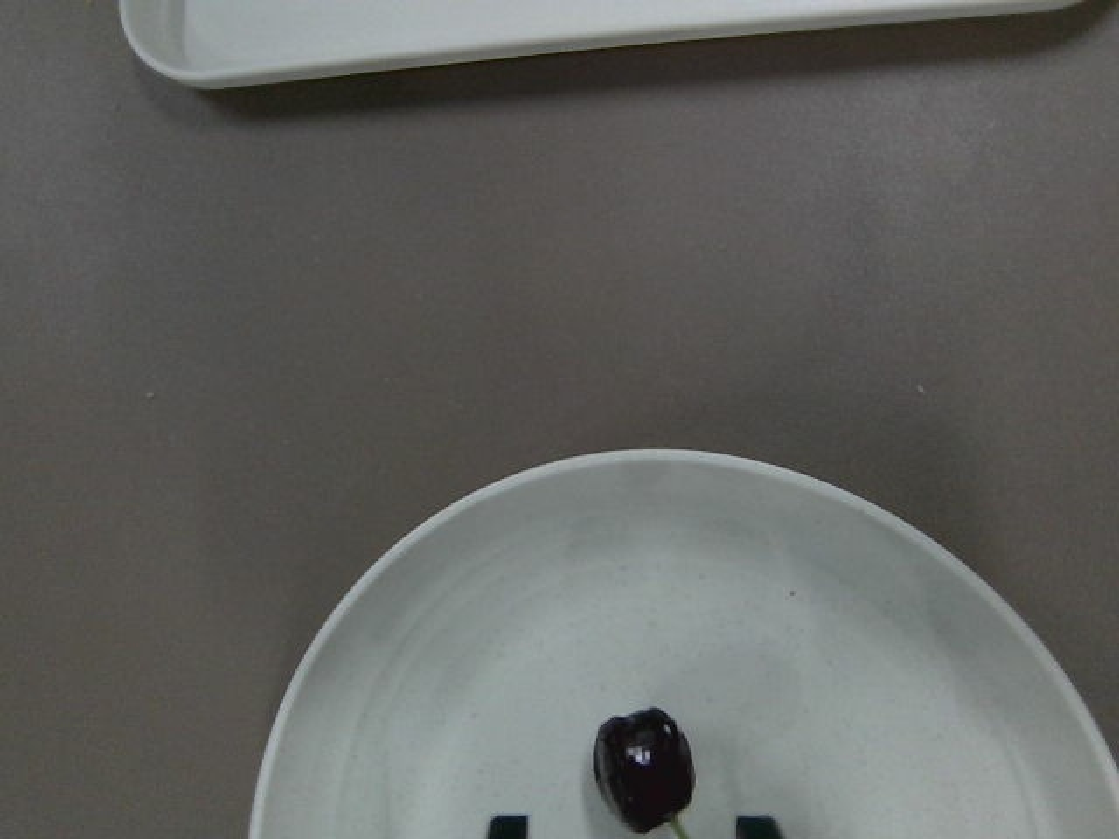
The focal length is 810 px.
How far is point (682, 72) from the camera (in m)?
0.234
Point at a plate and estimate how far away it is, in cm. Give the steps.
Pixel: (857, 691)
Edges: (312, 644), (1041, 644)
Apparent size = 1041 - 312 = 729 px
True size ~ 16.7 cm
Depth = focal length * true size / apparent size = 810 * 16.7 / 729 = 18.6 cm
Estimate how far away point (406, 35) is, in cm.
25.1
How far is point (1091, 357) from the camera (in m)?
0.204
